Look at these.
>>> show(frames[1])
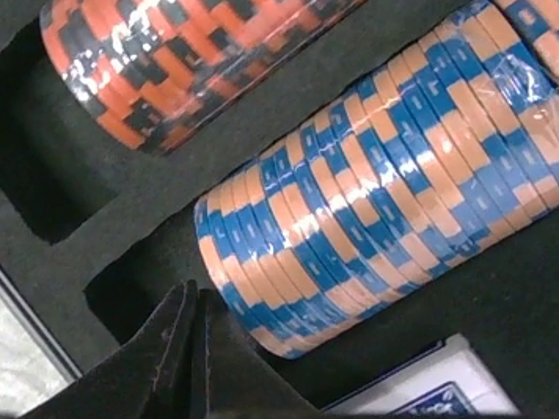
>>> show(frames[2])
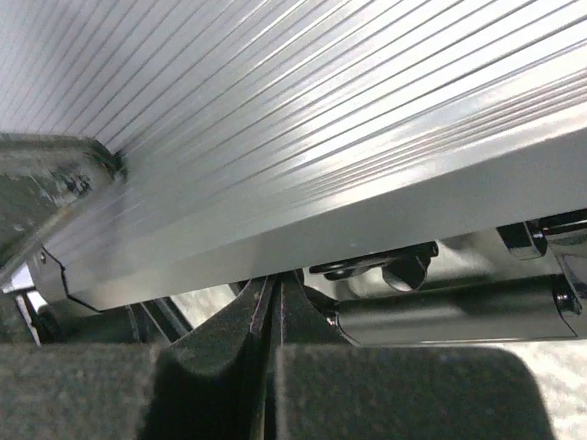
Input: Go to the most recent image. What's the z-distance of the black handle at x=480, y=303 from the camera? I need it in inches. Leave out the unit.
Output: 6.2
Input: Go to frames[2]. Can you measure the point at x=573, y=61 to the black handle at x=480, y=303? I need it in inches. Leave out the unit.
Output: 4.5
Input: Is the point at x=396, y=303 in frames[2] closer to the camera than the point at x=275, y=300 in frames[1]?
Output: no
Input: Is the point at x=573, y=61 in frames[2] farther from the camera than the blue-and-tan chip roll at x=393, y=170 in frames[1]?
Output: no
